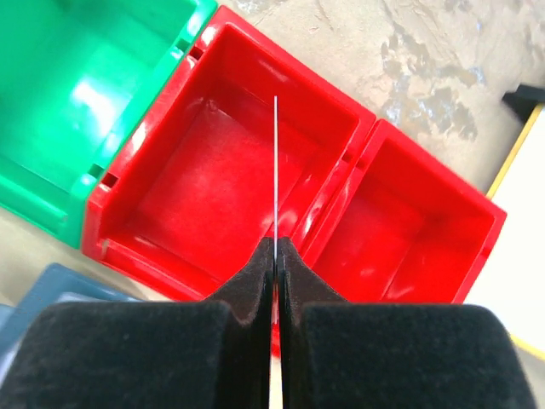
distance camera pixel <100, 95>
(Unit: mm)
approximately 257 millimetres
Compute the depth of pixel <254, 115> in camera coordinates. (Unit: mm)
approximately 274 millimetres
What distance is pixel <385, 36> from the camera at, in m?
approximately 0.304 metres
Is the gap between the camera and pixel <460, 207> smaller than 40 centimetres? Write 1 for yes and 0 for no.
1
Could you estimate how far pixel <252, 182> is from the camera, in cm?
approximately 27.7 centimetres
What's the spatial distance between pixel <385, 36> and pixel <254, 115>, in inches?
approximately 5.8 inches
